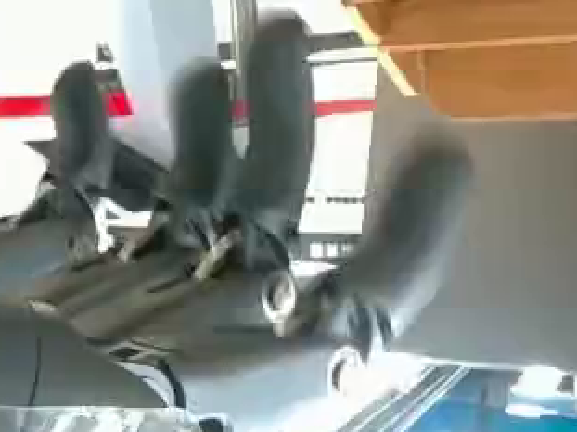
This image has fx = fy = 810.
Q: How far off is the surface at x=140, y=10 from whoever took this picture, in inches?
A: 57.4
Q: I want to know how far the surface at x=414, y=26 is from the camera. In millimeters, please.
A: 207
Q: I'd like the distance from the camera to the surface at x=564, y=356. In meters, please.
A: 0.313
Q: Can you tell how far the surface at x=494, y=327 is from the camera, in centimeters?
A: 32.7
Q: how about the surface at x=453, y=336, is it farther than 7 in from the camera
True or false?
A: True
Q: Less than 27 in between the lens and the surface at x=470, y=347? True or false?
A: True
